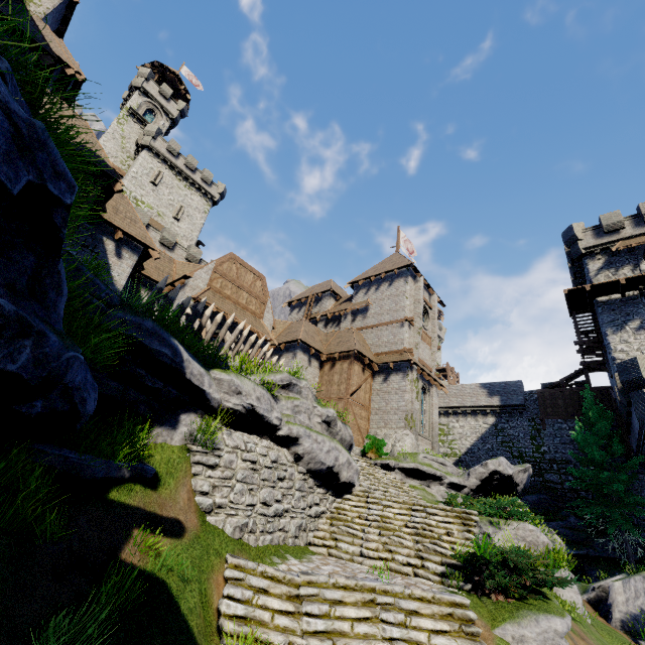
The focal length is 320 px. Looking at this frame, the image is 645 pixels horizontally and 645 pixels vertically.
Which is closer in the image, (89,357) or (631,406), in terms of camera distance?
(89,357)

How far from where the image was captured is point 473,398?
35.9m

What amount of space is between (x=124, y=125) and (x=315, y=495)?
1920 inches

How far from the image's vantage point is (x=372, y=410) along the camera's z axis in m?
24.8

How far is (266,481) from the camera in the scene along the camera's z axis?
926cm

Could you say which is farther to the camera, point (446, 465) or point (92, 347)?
point (446, 465)

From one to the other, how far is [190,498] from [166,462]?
1.00 metres

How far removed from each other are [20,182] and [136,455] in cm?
548

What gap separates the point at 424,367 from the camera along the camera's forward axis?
2705 centimetres

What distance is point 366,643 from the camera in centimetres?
619

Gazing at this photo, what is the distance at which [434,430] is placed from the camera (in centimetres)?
2572

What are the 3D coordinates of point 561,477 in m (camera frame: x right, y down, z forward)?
(21.37, 13.81, 28.80)

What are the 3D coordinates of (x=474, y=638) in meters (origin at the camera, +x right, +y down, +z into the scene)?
(3.17, 6.60, 6.73)

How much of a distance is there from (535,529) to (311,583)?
8.58 metres

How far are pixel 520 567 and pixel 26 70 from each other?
41.1 ft

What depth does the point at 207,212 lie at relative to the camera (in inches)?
1752

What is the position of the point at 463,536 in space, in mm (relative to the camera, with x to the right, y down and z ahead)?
(4574, 6967, 10492)

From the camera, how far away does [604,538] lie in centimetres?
2311

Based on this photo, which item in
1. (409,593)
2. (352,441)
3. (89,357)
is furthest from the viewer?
(352,441)

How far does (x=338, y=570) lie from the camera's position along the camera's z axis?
8648 mm

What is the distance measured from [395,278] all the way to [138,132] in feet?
127

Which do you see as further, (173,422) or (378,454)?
(378,454)

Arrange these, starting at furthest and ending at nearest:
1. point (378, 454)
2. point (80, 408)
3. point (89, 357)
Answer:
1. point (378, 454)
2. point (89, 357)
3. point (80, 408)
